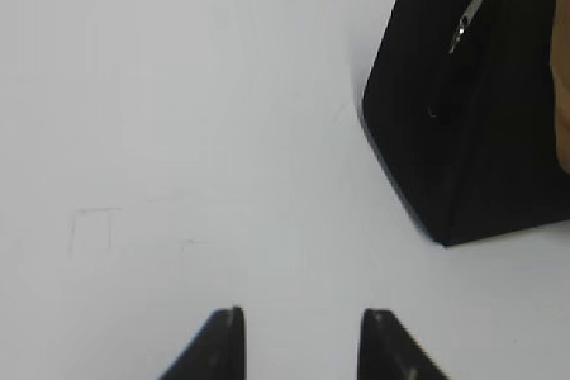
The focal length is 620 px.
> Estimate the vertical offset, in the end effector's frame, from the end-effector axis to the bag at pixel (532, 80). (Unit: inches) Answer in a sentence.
In the wrist camera image, the vertical offset of the bag at pixel (532, 80) from the gripper's pointing line is 0.4 inches up.
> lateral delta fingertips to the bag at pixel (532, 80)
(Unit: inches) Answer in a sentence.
The left/right gap between the gripper fingers and the bag at pixel (532, 80) measures 4.9 inches to the right.
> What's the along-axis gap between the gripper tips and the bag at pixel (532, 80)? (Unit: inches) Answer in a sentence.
In the gripper's forward direction, the gap from the tips to the bag at pixel (532, 80) measures 9.3 inches.
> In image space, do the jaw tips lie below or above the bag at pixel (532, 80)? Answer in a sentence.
In the frame, the jaw tips are below the bag at pixel (532, 80).
